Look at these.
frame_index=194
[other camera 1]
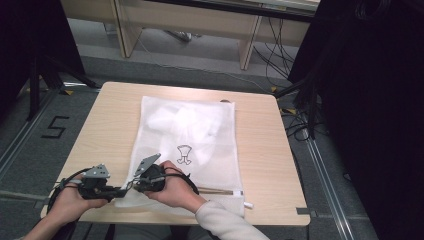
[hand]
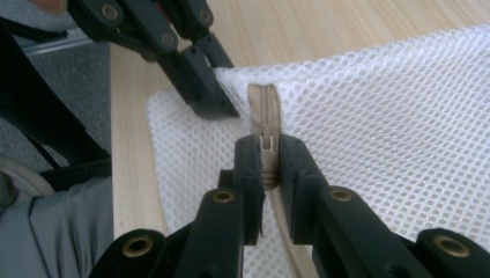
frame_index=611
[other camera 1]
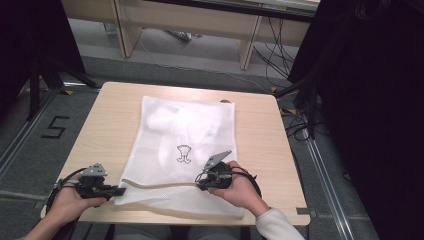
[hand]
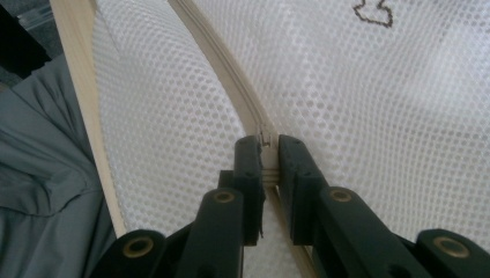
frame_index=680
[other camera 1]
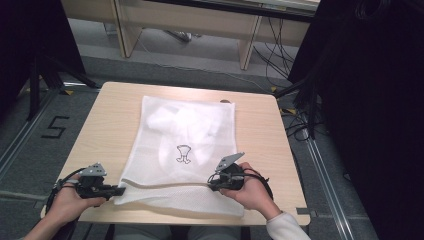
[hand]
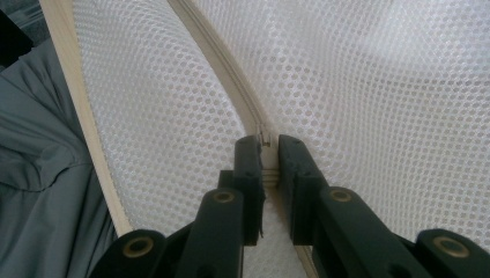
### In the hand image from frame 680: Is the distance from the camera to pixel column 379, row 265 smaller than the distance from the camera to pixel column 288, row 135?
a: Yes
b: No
a

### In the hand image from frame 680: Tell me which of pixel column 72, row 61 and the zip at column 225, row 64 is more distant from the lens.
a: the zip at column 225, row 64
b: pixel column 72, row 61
b

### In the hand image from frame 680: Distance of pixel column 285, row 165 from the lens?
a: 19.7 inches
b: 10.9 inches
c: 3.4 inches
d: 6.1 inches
c

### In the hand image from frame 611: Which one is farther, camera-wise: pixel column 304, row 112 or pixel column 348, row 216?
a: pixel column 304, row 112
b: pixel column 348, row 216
a

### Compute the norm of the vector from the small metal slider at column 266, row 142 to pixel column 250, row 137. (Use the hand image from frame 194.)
0.3 inches

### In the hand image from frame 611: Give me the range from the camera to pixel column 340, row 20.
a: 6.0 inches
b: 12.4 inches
a

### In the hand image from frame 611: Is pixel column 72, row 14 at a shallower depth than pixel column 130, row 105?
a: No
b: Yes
a

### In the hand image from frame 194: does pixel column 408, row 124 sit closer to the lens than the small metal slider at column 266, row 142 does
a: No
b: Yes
a

